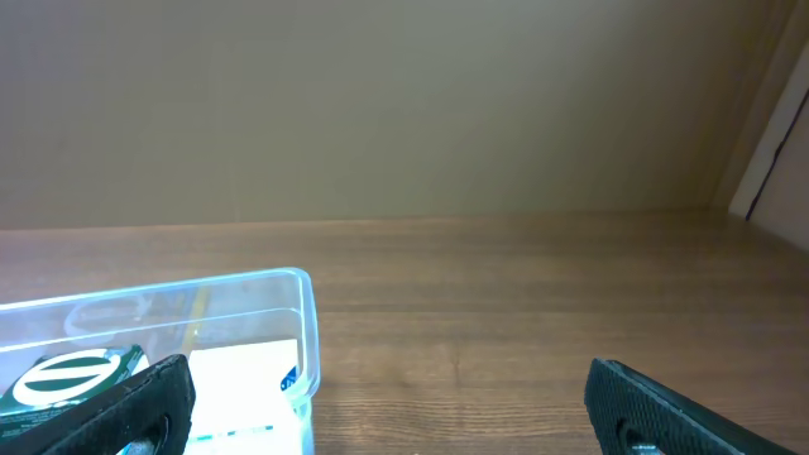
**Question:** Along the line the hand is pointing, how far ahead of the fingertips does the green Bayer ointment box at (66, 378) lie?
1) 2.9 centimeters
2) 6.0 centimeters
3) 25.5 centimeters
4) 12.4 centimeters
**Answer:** 4)

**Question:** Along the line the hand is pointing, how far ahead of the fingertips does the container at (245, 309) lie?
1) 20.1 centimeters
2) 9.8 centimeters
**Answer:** 1)

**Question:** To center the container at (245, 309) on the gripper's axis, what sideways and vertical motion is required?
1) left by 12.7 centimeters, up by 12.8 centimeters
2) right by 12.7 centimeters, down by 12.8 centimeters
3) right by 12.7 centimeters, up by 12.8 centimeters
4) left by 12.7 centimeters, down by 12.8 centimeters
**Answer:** 4)

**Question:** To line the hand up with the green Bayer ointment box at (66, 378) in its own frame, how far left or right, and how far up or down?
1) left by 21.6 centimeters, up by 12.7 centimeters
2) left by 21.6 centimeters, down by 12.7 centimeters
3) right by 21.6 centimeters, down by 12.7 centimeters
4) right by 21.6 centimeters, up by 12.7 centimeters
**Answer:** 2)

